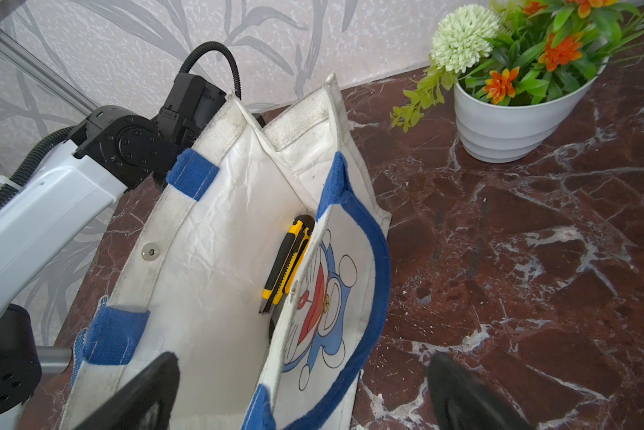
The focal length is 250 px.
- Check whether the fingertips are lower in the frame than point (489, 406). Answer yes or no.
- No.
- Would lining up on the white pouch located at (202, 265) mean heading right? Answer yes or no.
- no
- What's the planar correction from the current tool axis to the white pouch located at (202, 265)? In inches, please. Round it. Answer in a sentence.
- To line the gripper up with the white pouch located at (202, 265) in its own frame, it should move 4 in left and 3 in down.
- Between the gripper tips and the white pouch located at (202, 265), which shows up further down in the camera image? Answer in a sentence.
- In the camera image, the gripper tips appear further down.
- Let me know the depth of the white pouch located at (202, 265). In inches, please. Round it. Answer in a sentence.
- The photo places the white pouch located at (202, 265) at a depth of 11 in.
